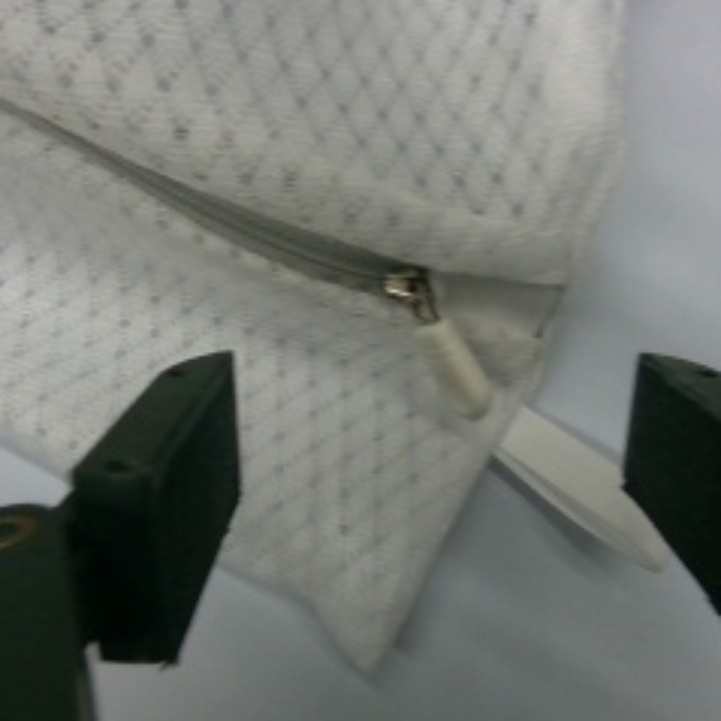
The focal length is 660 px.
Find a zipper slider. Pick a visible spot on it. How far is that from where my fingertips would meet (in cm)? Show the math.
Where the fingertips would meet: pixel (431, 396), depth: about 11.2 cm
Zipper slider: pixel (463, 381), depth: about 12.6 cm
Ahead = object depth - fingertip depth = 12.6 - 11.2 = 1.4 cm
Right of the fingertips: about 0.7 cm
Down from the fingertips: about -0.2 cm
Total distance = sqrt(ahead^2 + right^2 + down^2) = sqrt(1.4^2 + 0.7^2 + (-0.2)^2) = 1.6 cm
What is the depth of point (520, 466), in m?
0.133
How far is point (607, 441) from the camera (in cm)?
13.4
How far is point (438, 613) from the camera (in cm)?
13.3
